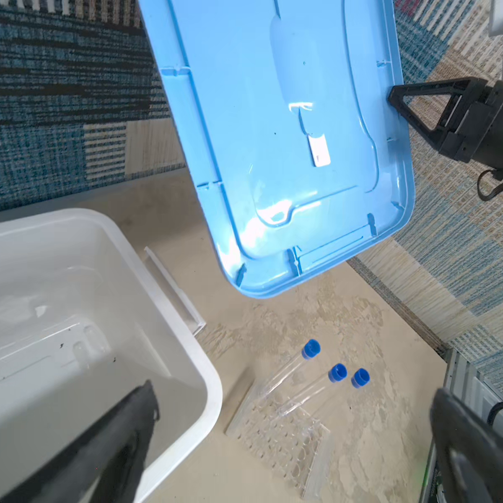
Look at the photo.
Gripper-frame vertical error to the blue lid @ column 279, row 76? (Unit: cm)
Jog 10 centimetres up.
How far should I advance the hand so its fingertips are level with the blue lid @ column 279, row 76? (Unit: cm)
Around 21 centimetres to go.
